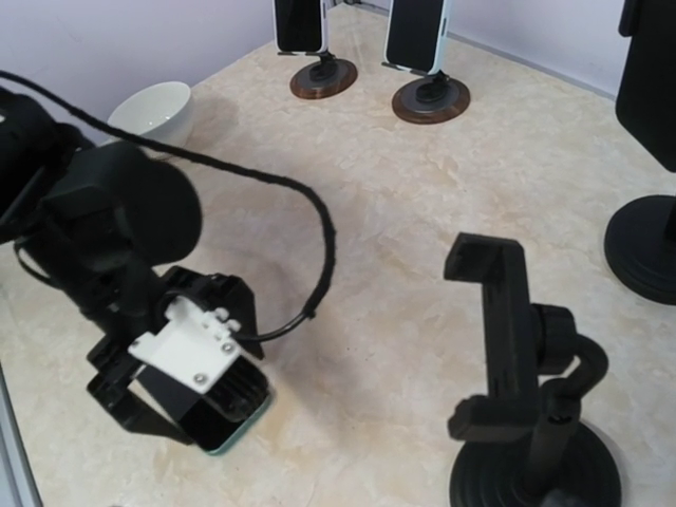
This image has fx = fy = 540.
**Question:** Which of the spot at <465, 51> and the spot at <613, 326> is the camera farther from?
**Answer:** Of the spot at <465, 51> and the spot at <613, 326>, the camera is farther from the spot at <465, 51>.

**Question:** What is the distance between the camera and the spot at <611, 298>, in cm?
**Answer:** From where the picture was taken, the spot at <611, 298> is about 40.6 centimetres away.

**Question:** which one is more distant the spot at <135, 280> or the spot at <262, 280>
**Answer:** For the spot at <135, 280> versus the spot at <262, 280>, the deeper object is the spot at <262, 280>.

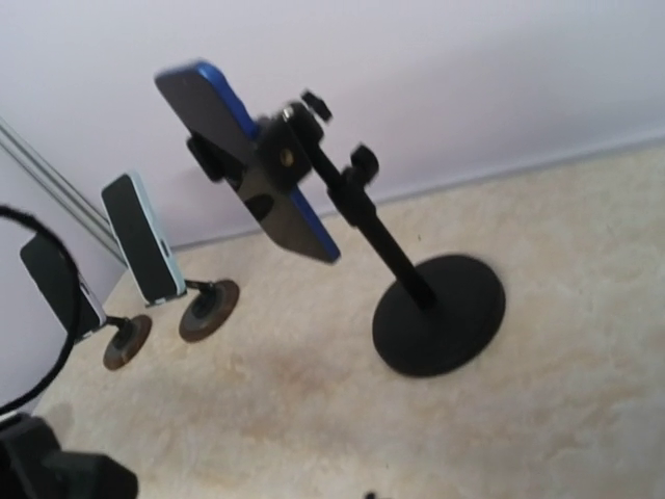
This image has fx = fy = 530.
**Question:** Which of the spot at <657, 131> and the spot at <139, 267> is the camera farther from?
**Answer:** Of the spot at <657, 131> and the spot at <139, 267>, the camera is farther from the spot at <139, 267>.

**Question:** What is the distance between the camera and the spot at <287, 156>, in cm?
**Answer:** From where the picture was taken, the spot at <287, 156> is about 27.4 centimetres away.

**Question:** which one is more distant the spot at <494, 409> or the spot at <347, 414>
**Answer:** For the spot at <494, 409> versus the spot at <347, 414>, the deeper object is the spot at <347, 414>.

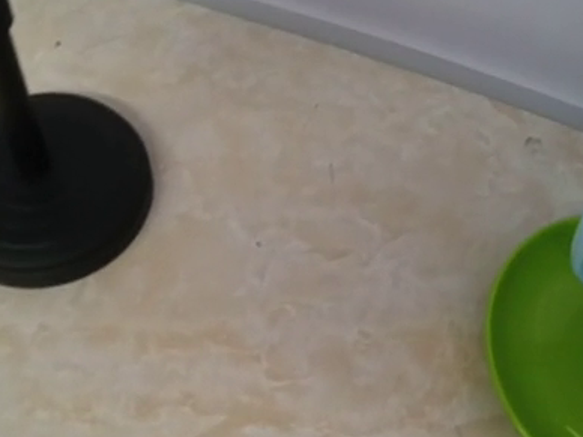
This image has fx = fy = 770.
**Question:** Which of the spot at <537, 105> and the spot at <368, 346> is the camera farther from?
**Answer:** Of the spot at <537, 105> and the spot at <368, 346>, the camera is farther from the spot at <537, 105>.

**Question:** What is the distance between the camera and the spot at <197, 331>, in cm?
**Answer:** From where the picture was taken, the spot at <197, 331> is about 35.1 centimetres away.

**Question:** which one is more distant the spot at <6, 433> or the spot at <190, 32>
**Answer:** For the spot at <6, 433> versus the spot at <190, 32>, the deeper object is the spot at <190, 32>.

